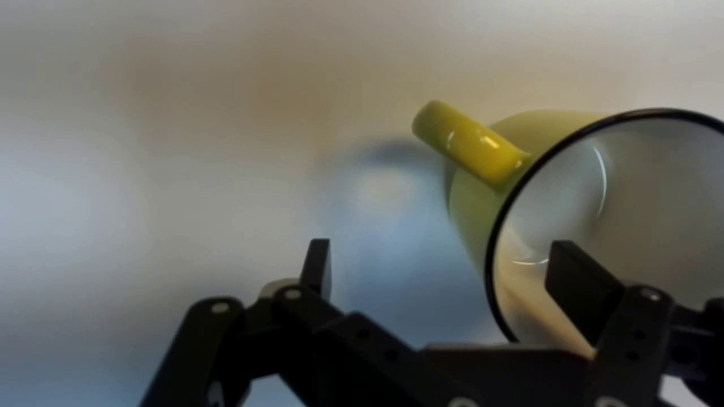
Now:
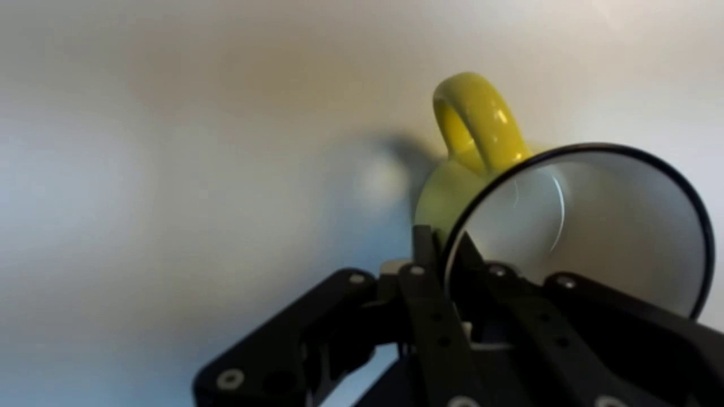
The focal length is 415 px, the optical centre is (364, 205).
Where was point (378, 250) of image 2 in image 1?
[356, 26]
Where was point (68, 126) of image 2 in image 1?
out of view
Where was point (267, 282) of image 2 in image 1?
[223, 67]
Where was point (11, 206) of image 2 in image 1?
out of view
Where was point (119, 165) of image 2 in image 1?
out of view
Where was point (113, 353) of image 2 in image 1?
[45, 154]
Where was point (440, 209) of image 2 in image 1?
moved
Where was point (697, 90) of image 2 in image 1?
out of view
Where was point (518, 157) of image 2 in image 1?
moved
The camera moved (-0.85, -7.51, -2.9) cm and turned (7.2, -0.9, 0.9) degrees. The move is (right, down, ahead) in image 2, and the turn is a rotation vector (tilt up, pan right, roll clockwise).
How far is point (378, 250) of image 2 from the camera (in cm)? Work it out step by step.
Same point in image 1: (356, 26)
Lens distortion: small
With the camera's turn undone = (356, 26) rotated by (-7.2, 0.9, -0.9) degrees = (360, 85)
Disparity in y = 85 - 250 = -165 px
Pixels from centre = 85 - 205 = -120 px
Depth = (focal length × move down - pixels from centre × move ahead) / disparity = (415 × (-7.51) - (-120) × (-2.9)) / (-165) = (-3116.65 - 348) / (-165) = -3464.65 / (-165) = 21.0 cm
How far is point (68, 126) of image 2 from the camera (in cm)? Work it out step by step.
Same point in image 1: out of view, so can't triangulate
Depth ≈ 19.7 cm
